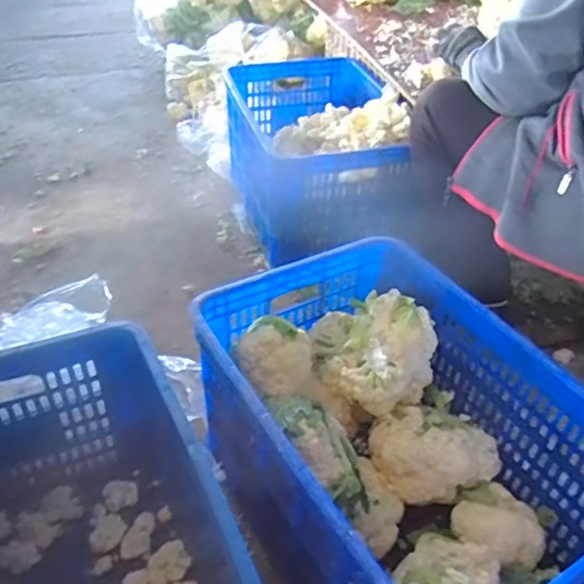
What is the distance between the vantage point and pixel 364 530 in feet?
2.451

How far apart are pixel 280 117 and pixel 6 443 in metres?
1.021

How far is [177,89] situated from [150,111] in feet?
0.340

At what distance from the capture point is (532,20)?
0.787 metres

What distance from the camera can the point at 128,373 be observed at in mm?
742

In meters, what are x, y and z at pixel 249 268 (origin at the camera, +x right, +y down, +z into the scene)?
(-0.090, -0.049, 1.275)

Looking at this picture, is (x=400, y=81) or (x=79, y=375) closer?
(x=79, y=375)

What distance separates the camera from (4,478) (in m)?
0.790

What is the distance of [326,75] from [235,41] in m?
0.405

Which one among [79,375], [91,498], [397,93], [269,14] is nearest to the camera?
[79,375]

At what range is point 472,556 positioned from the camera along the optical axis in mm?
705

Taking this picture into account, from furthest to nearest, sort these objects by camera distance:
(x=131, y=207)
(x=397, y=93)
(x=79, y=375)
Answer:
(x=131, y=207) → (x=397, y=93) → (x=79, y=375)

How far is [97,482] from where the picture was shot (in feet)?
2.776

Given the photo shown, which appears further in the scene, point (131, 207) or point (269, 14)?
point (269, 14)

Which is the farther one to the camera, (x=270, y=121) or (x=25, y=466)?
(x=270, y=121)

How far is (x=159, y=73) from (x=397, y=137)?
110.2cm

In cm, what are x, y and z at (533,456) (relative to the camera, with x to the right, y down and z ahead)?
(31.7, 21.6, 78.9)

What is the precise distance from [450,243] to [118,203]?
744mm

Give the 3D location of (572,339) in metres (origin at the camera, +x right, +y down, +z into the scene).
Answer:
(0.537, 0.090, 1.153)

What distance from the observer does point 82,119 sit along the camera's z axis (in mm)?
1738

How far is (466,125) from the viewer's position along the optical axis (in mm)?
942

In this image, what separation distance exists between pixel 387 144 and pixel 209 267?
17.15 inches

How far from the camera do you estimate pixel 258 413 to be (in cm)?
65.1
